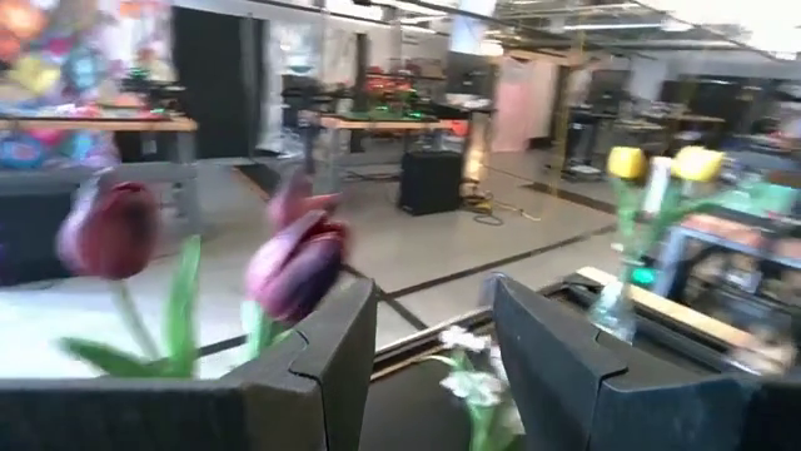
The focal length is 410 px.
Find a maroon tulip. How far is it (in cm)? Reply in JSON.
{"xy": [298, 261], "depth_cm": 24.4}
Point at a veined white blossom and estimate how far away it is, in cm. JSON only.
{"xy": [454, 337], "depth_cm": 62.8}
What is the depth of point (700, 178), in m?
0.564
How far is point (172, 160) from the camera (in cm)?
281.6
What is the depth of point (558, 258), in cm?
326.9
